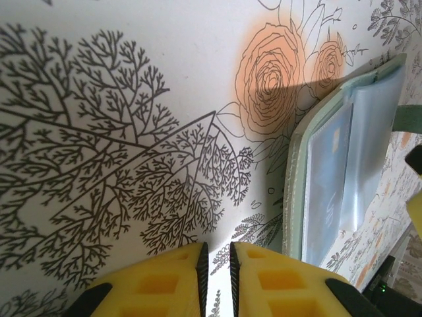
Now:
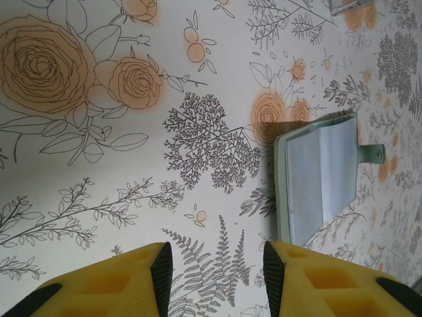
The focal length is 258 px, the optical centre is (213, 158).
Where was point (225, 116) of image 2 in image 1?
[168, 92]
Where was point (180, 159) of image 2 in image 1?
[32, 237]
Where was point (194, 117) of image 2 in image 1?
[61, 112]
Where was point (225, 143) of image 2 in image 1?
[173, 158]
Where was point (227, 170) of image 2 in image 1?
[180, 213]
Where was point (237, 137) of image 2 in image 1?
[203, 138]
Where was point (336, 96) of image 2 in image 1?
[385, 26]
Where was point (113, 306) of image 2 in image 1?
on the gripper
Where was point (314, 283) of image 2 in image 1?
on the gripper
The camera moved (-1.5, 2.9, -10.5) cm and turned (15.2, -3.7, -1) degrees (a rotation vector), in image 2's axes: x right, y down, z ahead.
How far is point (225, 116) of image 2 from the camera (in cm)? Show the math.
Same point in image 1: (168, 92)
Lens distortion: small
Without the rotation = (168, 92) rotated by (-15.2, 3.7, 1) degrees = (187, 162)
Shift in y = 162 - 116 = 46 px
Pixels from centre = 162 - 158 = 4 px
Depth = (focal length * move down - pixels from centre * move ahead) / shift = (258 * 2.9 - 4 * (-10.5)) / 46 = (748.2 - (-42)) / 46 = 790.2 / 46 = 17.2 cm
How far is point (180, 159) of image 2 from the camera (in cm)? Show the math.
Same point in image 1: (32, 237)
Lens distortion: small
Without the rotation = (32, 237) rotated by (-15.2, 3.7, 1) degrees = (34, 311)
Shift in y = 311 - 159 = 152 px
Pixels from centre = 311 - 158 = 153 px
Depth = (focal length * move down - pixels from centre * move ahead) / shift = (258 * 2.9 - 153 * (-10.5)) / 152 = (748.2 - (-1606.5)) / 152 = 2354.7 / 152 = 15.5 cm
